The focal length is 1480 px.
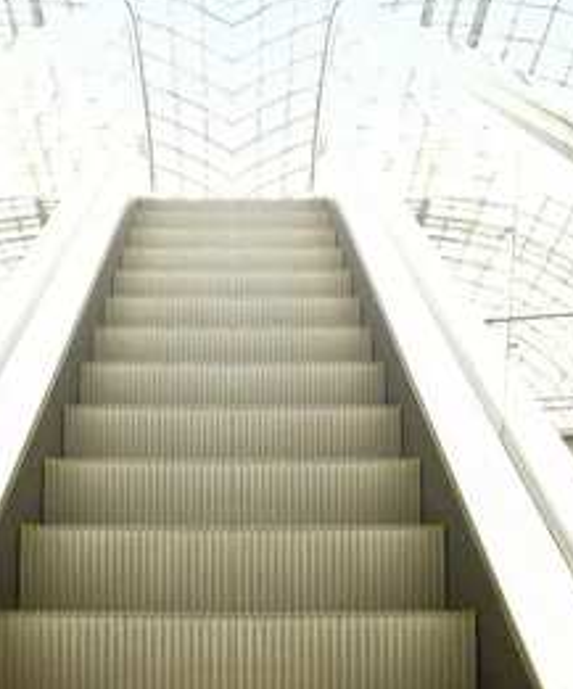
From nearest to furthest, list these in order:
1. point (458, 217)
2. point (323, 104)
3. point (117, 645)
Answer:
point (117, 645) → point (323, 104) → point (458, 217)

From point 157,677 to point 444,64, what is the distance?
21.8 ft

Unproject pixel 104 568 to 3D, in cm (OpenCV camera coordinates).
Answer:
(-57, 70, 457)

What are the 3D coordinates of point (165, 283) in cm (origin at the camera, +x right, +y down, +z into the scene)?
(-70, -35, 860)

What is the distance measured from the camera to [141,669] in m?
3.94

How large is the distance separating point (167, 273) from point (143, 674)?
16.3 ft

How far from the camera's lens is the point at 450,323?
17.3ft

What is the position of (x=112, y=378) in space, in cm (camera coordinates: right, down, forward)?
(-77, 15, 654)

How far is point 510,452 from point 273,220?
6.77 m

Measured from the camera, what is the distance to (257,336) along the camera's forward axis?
7.18m

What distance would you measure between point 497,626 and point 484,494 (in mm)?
328

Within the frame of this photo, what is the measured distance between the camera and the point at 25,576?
4543 mm

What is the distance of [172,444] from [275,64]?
4322 centimetres

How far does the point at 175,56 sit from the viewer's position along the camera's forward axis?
47.9 m

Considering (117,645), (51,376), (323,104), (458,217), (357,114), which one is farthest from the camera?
(458,217)

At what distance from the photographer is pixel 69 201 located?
27.5 ft

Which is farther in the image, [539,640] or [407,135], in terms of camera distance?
[407,135]

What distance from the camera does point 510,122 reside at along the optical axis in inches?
299

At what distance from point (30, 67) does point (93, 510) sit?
5.19 metres

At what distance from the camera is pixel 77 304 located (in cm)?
615

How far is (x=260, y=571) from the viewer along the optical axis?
4.57m

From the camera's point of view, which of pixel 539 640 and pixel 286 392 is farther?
pixel 286 392

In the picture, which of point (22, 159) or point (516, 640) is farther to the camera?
point (22, 159)
